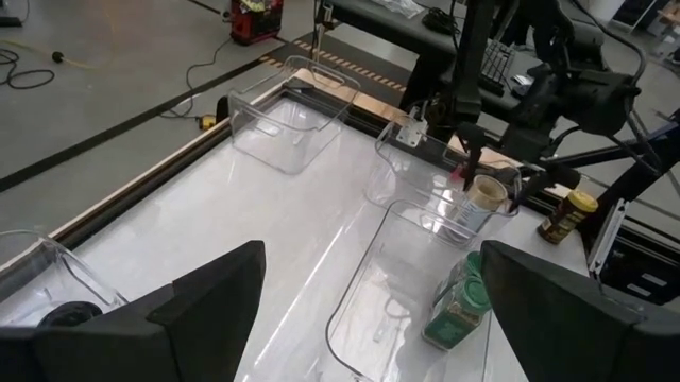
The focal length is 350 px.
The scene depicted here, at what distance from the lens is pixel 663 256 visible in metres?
0.723

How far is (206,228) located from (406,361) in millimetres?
328

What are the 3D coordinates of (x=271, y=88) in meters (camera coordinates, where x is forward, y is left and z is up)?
(0.792, 0.165, 0.244)

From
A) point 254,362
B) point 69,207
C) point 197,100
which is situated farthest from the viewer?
point 197,100

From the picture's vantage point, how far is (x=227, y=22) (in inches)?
122.82

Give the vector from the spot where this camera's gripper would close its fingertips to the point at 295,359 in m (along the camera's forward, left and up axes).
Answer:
(0.290, 0.065, -0.173)

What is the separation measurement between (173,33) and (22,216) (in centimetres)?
197.6

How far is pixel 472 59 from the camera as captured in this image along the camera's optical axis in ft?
2.120

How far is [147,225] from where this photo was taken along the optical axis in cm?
47.6

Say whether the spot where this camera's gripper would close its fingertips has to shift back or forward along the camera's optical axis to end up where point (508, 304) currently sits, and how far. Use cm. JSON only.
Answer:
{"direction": "back", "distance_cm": 1.8}

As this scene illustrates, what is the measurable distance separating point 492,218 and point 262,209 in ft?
1.469

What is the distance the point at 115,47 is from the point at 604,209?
2.901m

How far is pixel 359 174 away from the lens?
2.221ft

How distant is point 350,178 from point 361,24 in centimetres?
63.6

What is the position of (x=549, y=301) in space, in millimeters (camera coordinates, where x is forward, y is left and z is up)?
(75, -46, -24)

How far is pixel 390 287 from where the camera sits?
0.505 m

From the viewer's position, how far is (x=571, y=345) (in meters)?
0.070

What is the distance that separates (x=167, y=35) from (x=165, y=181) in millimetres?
2717

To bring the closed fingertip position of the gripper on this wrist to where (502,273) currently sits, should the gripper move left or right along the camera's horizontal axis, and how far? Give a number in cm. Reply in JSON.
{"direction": "right", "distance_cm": 3.3}

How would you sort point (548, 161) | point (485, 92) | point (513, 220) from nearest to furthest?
point (548, 161) < point (513, 220) < point (485, 92)

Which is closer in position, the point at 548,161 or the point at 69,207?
the point at 548,161

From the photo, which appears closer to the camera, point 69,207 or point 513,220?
point 513,220

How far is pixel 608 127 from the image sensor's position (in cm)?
42.6

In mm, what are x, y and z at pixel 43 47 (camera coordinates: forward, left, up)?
(2150, 1893, 931)

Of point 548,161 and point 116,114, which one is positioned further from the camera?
point 116,114

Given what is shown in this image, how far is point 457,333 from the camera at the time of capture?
1.375 feet

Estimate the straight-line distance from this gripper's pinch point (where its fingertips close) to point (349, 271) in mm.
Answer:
408
